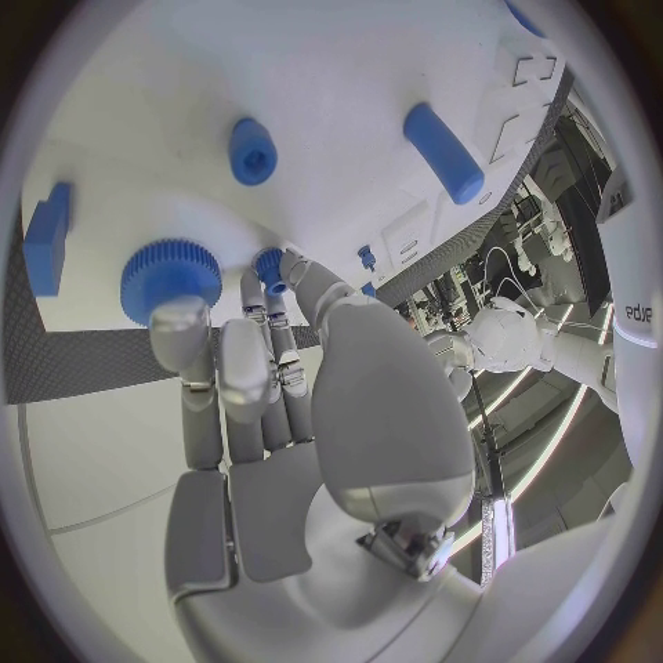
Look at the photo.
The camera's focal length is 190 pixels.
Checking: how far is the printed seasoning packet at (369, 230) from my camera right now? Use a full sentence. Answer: This image doesn't seem to have a printed seasoning packet in it.
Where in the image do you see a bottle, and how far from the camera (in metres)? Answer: I'd need a view that shows the bottle, and this one doesn't.
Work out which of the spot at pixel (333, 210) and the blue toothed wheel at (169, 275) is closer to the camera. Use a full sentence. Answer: Of the spot at pixel (333, 210) and the blue toothed wheel at (169, 275), the one in front from the camera's view is the blue toothed wheel at (169, 275).
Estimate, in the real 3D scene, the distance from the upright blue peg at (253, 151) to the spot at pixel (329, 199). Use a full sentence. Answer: The distance from the upright blue peg at (253, 151) to the spot at pixel (329, 199) is 0.069 metres.
